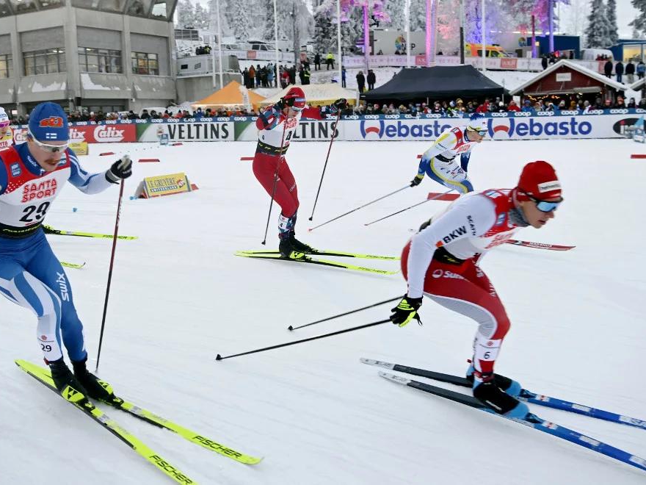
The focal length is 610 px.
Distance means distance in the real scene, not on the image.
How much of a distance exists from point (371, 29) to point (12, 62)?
2808cm

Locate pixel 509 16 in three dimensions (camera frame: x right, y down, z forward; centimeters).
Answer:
(2143, -2613, 7280)

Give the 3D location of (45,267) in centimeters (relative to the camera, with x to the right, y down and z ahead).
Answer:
(-184, 17, 395)

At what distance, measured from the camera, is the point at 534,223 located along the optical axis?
350cm

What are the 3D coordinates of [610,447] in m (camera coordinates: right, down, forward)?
(1.59, 1.14, 3.53)

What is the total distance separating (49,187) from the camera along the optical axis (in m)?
3.88

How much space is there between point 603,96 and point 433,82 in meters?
8.75

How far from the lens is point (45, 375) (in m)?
4.39

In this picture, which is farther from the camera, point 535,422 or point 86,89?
point 86,89

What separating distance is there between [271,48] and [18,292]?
173ft

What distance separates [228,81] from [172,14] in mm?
8327

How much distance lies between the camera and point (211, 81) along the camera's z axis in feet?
157

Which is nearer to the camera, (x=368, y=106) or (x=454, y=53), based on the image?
(x=368, y=106)

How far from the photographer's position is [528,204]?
3.45 metres

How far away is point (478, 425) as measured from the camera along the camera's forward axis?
394cm

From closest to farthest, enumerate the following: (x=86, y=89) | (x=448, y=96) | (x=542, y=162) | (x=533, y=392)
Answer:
1. (x=542, y=162)
2. (x=533, y=392)
3. (x=448, y=96)
4. (x=86, y=89)

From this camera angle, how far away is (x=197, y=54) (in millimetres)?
50270

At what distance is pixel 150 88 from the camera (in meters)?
47.4

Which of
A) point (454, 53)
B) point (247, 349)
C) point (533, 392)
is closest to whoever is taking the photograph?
point (533, 392)

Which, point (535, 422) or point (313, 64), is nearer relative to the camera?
point (535, 422)

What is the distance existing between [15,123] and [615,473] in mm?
38273

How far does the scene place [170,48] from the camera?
49733 millimetres

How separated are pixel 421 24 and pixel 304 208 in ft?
210
